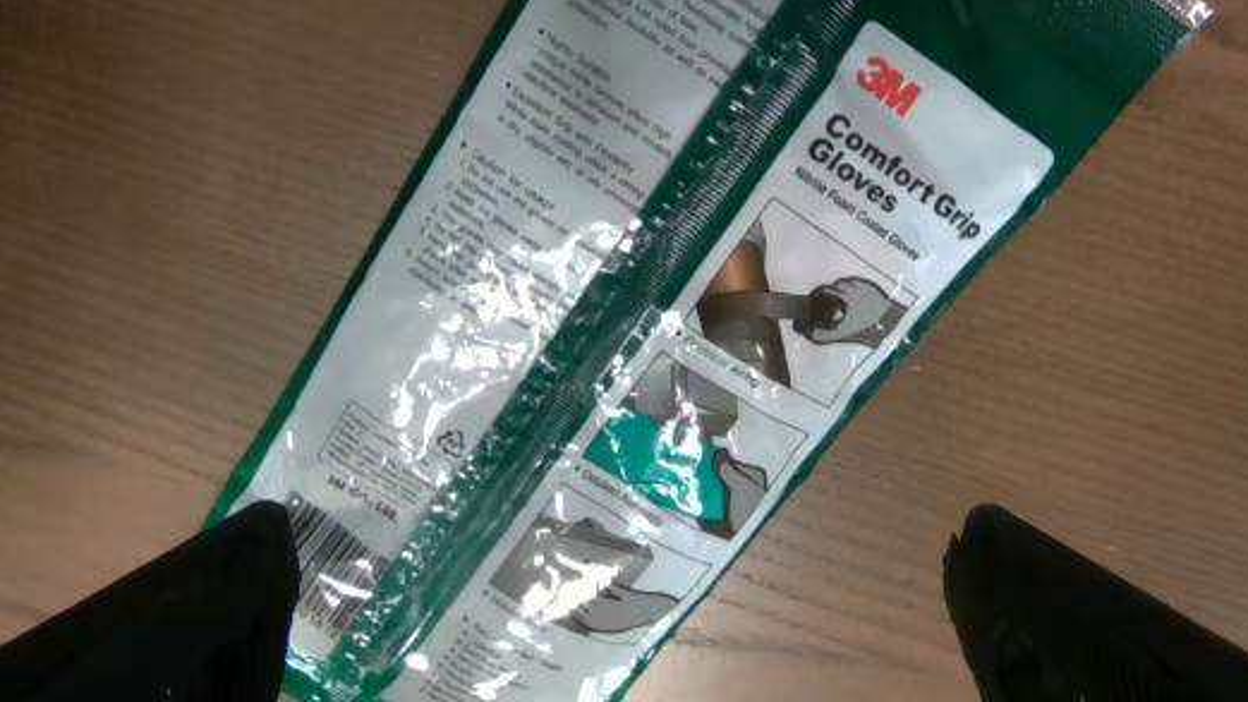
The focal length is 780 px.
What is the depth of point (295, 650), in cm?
24.8
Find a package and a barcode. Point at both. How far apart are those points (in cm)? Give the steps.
Package: pixel (827, 44), depth ≈ 19.0 cm
Barcode: pixel (341, 566), depth ≈ 24.1 cm
Offset in the image plane ≈ 20.2 cm
Depth offset = 24.1 - 19.0 = 5.1 cm
Distance = sqrt(offset in the image plane^2 + depth offset^2) = sqrt(20.2^2 + 5.1^2) = 20.8 cm
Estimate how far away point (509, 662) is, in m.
0.23
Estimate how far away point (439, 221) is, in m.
0.21
